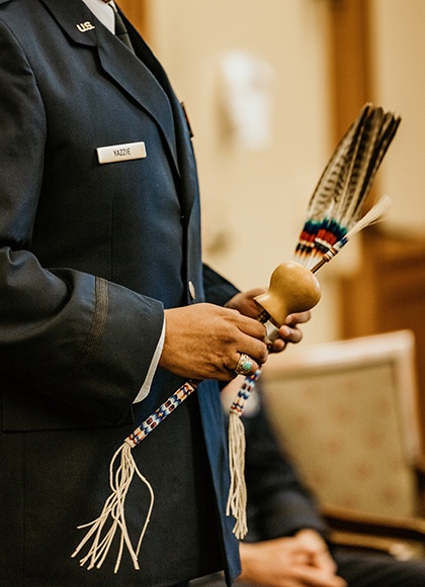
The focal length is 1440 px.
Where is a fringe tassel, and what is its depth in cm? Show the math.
Location: (238, 459)
Edges: (236, 535), (246, 378)
Size in pixels = sqrt((246 - 236)**2 + (535 - 378)**2) = 157 px
Real size ~ 19.7 cm
Distance from the camera = focal length * real size / size in pixels = 1440 * 19.7 / 157 = 180.7 cm
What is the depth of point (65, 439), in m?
1.700
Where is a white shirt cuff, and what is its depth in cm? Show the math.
Location: (152, 368)
Edges: (138, 402), (164, 317)
Size in pixels = sqrt((164 - 138)**2 + (402 - 317)**2) = 89 px
Real size ~ 10.5 cm
Distance from the camera = focal length * real size / size in pixels = 1440 * 10.5 / 89 = 169.9 cm
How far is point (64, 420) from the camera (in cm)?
169.9
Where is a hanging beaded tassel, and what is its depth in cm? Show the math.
Location: (122, 489)
Edges: (92, 568), (191, 380)
Size in pixels = sqrt((191 - 92)**2 + (568 - 380)**2) = 212 px
Real size ~ 25.0 cm
Distance from the camera = focal length * real size / size in pixels = 1440 * 25.0 / 212 = 169.8 cm
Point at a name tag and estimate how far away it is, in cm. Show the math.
Location: (121, 152)
Edges: (97, 156), (145, 149)
Size in pixels = sqrt((145 - 97)**2 + (156 - 149)**2) = 49 px
Real size ~ 5.8 cm
Distance from the camera = focal length * real size / size in pixels = 1440 * 5.8 / 49 = 170.4 cm
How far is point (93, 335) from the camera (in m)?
1.632
